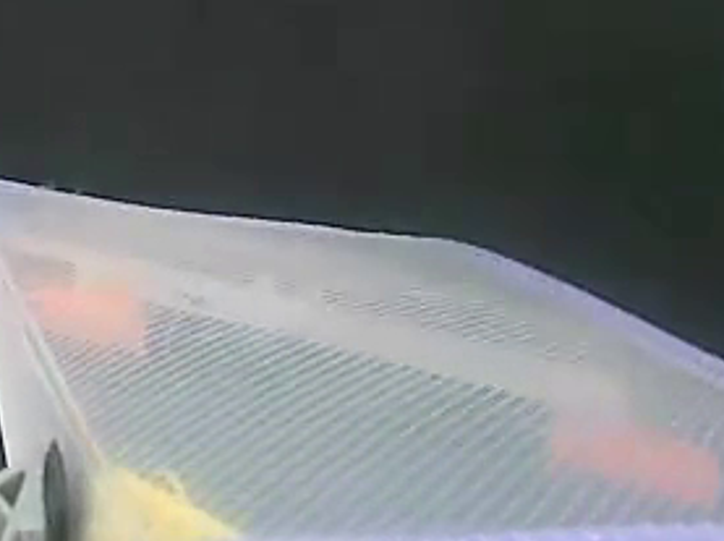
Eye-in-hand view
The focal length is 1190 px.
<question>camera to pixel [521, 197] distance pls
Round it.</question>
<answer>32 centimeters</answer>
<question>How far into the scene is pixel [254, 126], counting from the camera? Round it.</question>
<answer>30 centimeters</answer>
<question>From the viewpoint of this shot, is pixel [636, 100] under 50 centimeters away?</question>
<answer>yes</answer>
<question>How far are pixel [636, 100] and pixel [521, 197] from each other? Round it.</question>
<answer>4 centimeters</answer>
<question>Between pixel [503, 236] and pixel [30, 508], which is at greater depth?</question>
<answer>pixel [503, 236]</answer>
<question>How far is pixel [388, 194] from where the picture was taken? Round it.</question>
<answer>31 centimeters</answer>
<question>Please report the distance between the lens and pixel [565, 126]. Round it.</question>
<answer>33 centimeters</answer>
